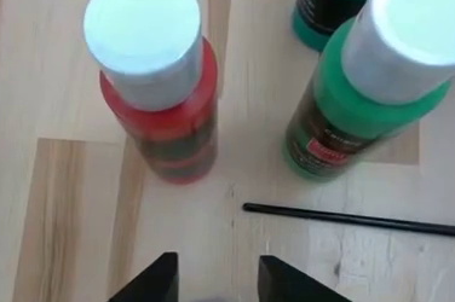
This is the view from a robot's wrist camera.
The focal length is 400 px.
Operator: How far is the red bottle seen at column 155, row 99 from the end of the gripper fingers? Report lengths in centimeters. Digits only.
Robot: 4.9
